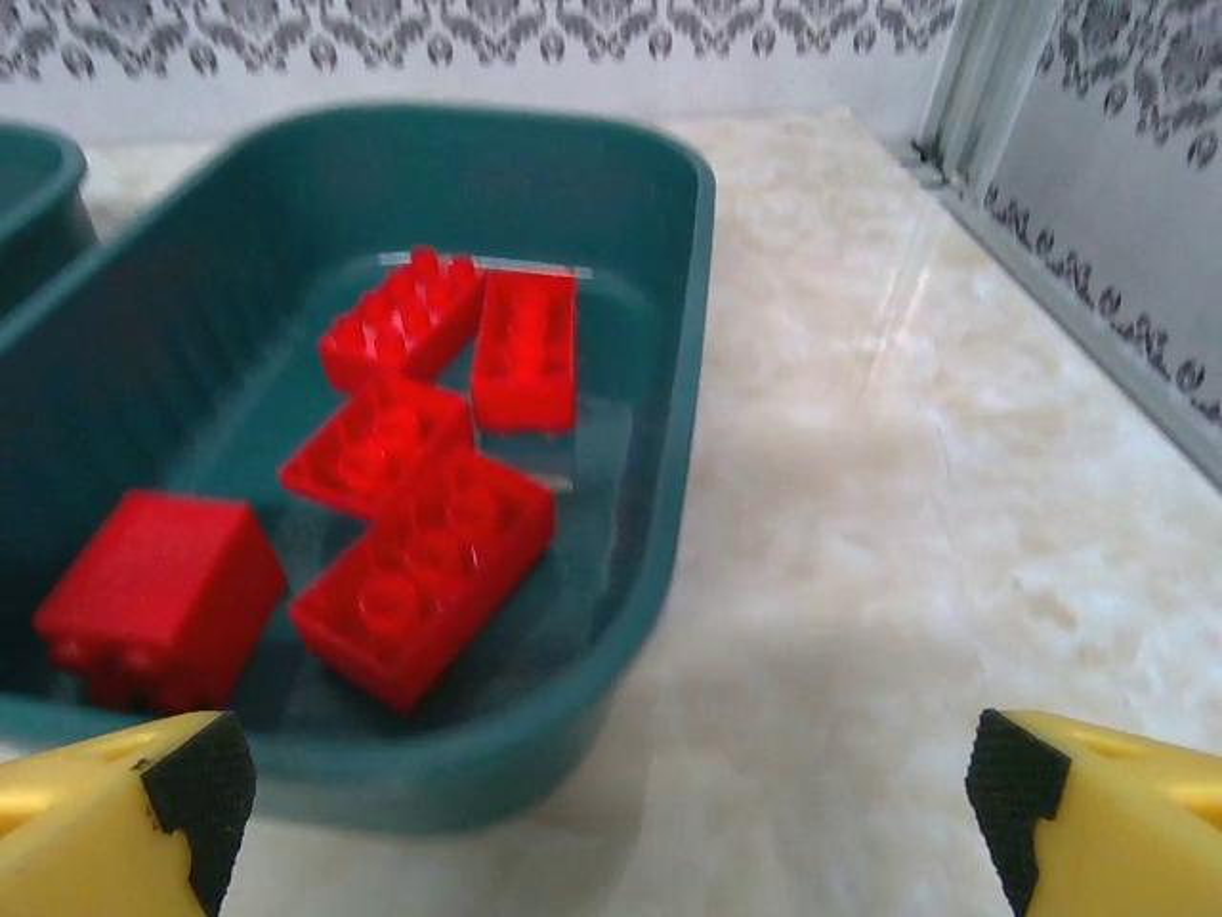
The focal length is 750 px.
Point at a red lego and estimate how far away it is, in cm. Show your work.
Pixel: (411, 516)
Opposite edges: (338, 673), (518, 473)
Size in pixels = √((518 − 338)² + (673 − 473)²) = 269 px
Actual size ≈ 6.6 cm
Depth = focal length × actual size ÷ size in pixels = 750 × 6.6 ÷ 269 = 18.4 cm
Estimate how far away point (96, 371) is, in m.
0.198
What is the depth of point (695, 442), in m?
0.251
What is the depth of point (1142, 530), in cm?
22.9
